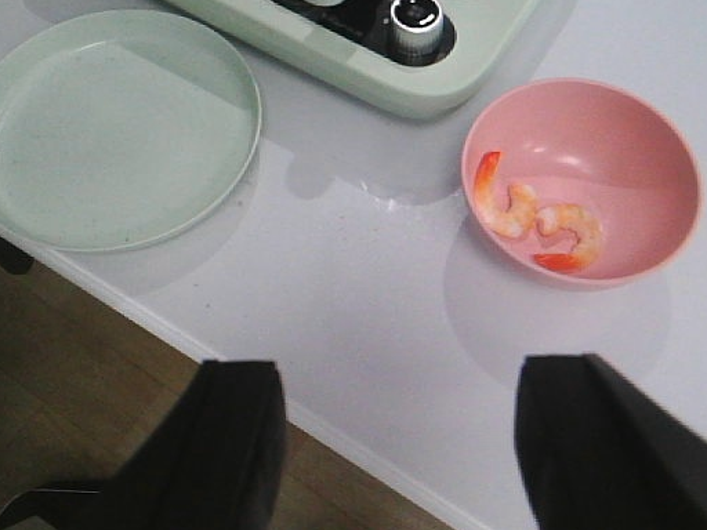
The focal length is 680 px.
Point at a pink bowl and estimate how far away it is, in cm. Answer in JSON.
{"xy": [579, 140], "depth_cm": 42.8}
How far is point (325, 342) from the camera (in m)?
0.395
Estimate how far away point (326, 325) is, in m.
0.400
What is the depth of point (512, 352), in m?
0.397
